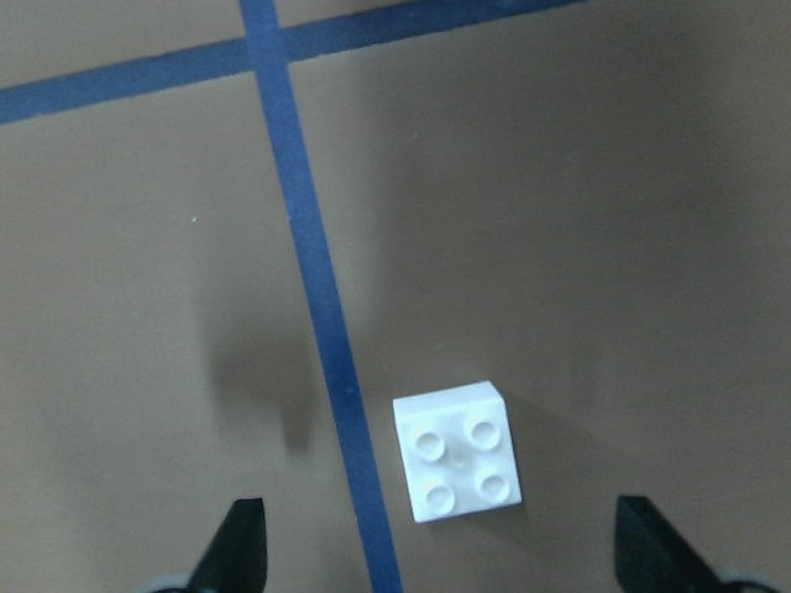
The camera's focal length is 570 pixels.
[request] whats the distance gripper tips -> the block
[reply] 1.9 centimeters
